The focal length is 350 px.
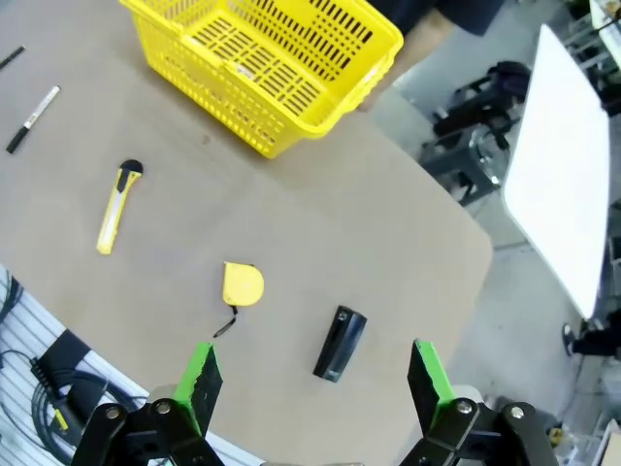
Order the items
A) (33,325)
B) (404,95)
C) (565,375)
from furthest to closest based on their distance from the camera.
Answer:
(565,375)
(404,95)
(33,325)

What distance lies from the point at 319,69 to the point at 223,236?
0.336m

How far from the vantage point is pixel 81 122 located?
45.3 centimetres

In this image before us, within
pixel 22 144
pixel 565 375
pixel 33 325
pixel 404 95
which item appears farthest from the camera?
pixel 565 375

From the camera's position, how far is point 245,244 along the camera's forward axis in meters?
0.522

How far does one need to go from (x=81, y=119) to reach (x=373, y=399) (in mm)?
670

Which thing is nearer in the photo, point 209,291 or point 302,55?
point 209,291

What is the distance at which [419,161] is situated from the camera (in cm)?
182.7

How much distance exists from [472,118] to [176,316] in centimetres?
183.2

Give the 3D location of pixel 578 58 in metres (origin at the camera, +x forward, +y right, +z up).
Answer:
(2.993, 3.310, 2.256)

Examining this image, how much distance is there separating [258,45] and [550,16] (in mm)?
5071

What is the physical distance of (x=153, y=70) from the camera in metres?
0.505

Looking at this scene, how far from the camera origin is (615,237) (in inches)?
100.24

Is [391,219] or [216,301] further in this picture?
[391,219]

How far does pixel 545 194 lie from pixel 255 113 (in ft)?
2.829

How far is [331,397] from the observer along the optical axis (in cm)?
53.2

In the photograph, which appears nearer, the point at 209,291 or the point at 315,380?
the point at 209,291

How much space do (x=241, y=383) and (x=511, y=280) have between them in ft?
6.912

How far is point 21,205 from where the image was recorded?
403 mm

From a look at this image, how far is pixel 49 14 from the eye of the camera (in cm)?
43.9

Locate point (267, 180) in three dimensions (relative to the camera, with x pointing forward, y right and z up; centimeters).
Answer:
(54.8, -6.9, 9.6)

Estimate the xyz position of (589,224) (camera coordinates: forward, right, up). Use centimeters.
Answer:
(95.9, 97.5, 5.8)

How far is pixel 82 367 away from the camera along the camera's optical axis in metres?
0.520
